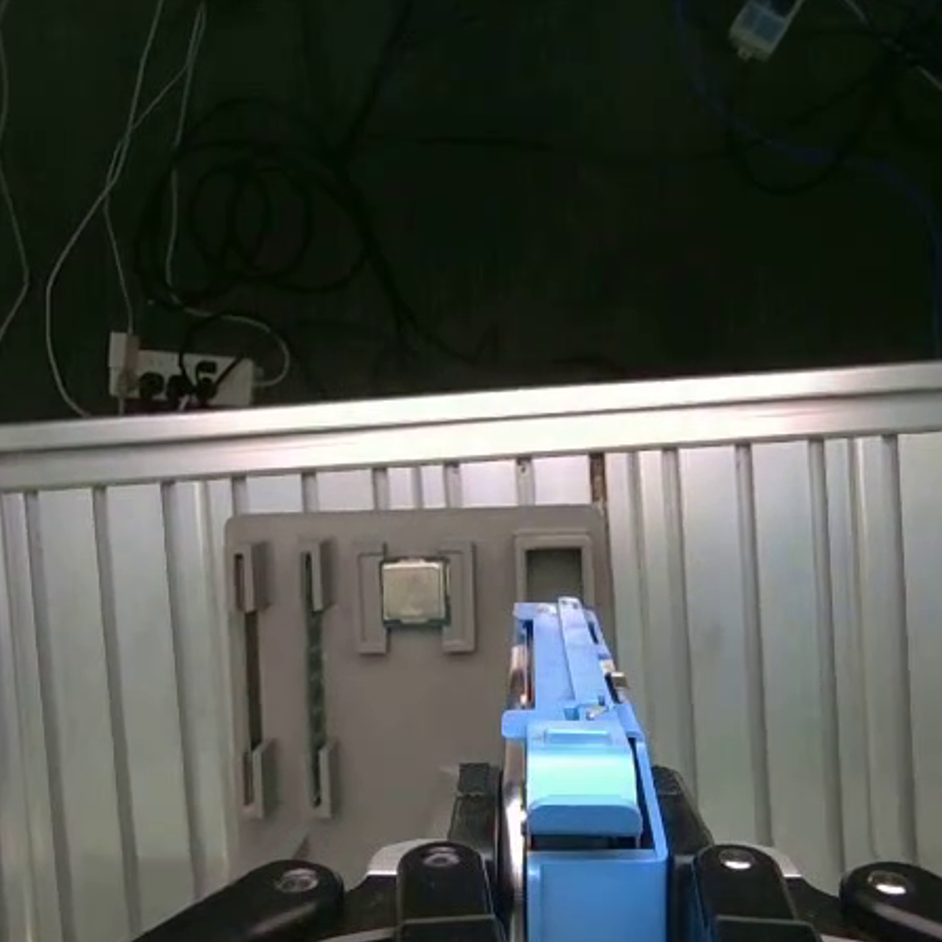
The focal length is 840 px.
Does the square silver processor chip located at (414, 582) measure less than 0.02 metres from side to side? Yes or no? No.
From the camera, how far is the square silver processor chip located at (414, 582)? 441 millimetres.
